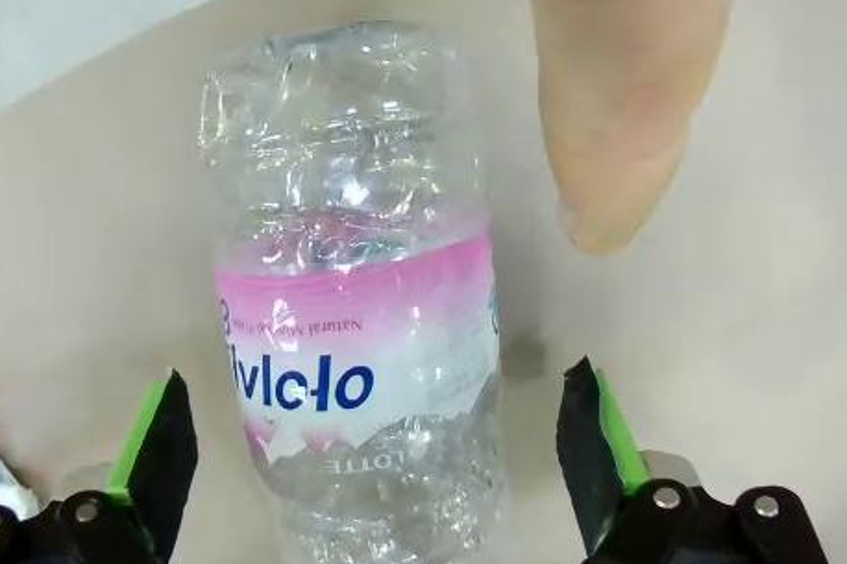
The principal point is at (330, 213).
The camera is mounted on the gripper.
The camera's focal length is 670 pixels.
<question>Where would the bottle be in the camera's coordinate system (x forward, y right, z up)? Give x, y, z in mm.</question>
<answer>(100, 1, 12)</answer>
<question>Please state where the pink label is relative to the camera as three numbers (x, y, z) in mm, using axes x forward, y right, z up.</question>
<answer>(100, 1, -21)</answer>
